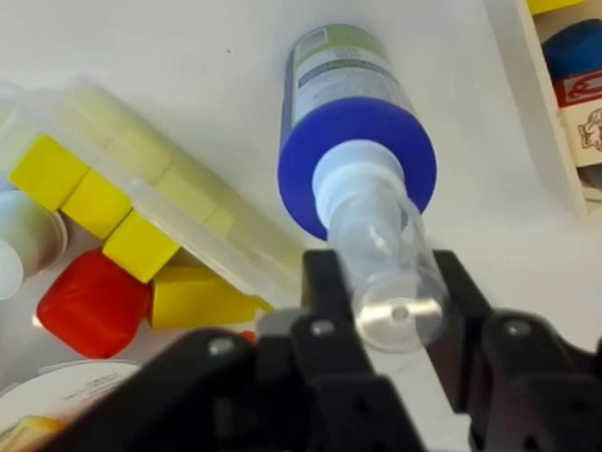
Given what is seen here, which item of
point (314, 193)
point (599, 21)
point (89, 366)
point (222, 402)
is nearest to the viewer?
point (222, 402)

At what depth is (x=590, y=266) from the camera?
1.301ft

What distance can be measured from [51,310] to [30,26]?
14.1cm

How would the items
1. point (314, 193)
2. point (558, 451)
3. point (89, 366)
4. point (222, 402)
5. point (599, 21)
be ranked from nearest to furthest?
point (558, 451) < point (222, 402) < point (314, 193) < point (599, 21) < point (89, 366)

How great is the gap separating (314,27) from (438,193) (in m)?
0.110

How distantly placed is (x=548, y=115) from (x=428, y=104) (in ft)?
0.238

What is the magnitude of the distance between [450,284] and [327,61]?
0.454 feet

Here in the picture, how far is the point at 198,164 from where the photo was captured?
365mm

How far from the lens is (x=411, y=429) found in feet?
0.311

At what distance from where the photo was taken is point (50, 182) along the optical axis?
0.335m

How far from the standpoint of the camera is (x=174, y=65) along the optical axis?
13.68 inches

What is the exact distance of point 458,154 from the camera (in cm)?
36.9

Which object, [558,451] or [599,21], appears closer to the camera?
[558,451]

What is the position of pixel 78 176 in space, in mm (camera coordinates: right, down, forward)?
(-109, -24, 337)

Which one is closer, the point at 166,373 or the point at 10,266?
the point at 166,373

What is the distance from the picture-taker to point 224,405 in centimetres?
11.4

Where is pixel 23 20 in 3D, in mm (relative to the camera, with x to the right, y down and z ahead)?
(-137, -101, 337)

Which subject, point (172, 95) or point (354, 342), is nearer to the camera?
point (354, 342)

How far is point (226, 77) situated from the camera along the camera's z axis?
350 mm

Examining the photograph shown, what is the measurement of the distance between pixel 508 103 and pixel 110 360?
252 mm

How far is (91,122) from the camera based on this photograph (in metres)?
0.317

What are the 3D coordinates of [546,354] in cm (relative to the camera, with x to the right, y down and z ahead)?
(4.1, 2.2, 12.3)

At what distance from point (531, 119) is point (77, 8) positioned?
0.734 feet
